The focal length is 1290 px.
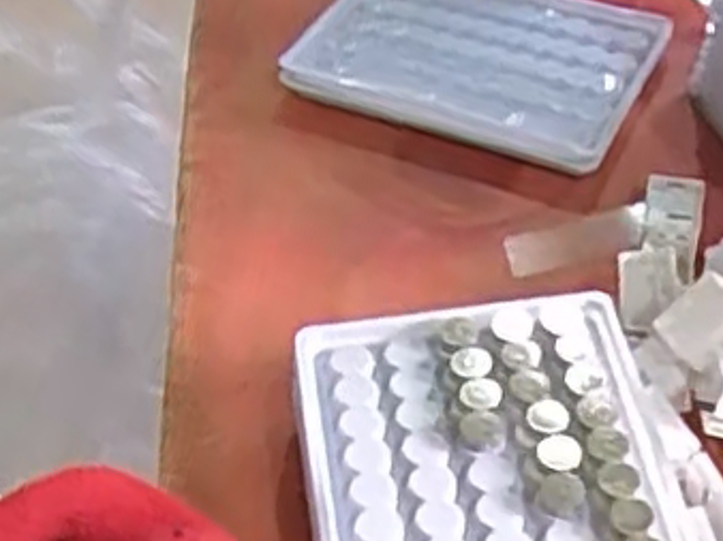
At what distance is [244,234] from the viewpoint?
1.503 feet

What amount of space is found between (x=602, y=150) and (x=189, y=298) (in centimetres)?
16.2

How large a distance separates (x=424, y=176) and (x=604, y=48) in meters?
0.091

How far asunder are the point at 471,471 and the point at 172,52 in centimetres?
55.4

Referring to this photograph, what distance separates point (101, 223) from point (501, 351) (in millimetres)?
421

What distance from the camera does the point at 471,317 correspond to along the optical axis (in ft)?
1.255

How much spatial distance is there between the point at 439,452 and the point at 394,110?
0.578 ft

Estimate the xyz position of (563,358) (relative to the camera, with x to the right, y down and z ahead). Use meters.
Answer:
(0.058, 0.025, 0.371)

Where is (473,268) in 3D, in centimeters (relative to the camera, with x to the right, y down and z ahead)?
(3.9, -0.1, 44.6)

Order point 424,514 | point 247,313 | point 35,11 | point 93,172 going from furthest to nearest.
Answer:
point 35,11 → point 93,172 → point 247,313 → point 424,514

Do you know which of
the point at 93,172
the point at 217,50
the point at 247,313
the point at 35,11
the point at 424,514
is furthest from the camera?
the point at 35,11

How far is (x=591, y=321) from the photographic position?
1.249 ft

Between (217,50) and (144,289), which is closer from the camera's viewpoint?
(217,50)

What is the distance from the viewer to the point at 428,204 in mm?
466

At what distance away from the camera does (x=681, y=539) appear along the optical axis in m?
0.331

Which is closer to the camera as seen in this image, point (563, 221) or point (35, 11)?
point (563, 221)

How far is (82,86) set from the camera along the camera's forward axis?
30.49 inches

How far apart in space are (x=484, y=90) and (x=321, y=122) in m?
0.063

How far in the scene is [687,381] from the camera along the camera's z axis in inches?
15.35

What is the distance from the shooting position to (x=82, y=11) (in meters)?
0.829

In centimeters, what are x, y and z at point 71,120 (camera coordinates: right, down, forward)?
(-16.8, -8.7, 75.6)

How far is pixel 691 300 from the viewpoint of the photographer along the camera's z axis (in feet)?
1.279

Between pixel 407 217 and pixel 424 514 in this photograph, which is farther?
pixel 407 217
